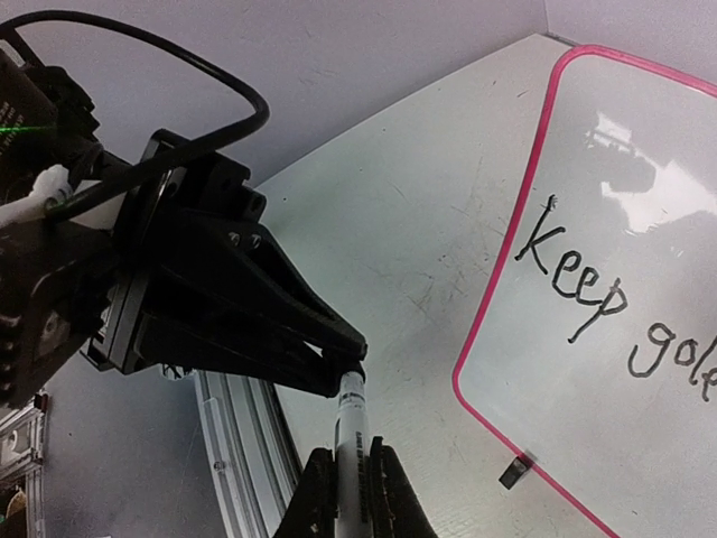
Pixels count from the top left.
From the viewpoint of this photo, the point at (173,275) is 123mm away.
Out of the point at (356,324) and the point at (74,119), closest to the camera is the point at (74,119).
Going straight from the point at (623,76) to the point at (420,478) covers 202mm.
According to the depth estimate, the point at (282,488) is 337mm from the camera.
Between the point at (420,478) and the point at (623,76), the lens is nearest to the point at (420,478).
